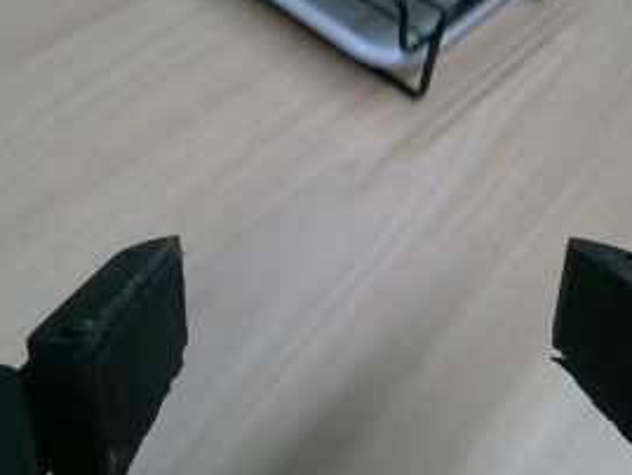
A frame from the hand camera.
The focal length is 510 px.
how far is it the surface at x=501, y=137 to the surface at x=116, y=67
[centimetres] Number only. 17.2
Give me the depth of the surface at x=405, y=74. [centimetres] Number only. 22.1
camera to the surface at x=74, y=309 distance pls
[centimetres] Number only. 7.2
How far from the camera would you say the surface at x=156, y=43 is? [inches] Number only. 9.3
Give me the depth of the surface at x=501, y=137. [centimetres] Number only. 21.4
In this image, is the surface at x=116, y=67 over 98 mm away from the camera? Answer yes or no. Yes
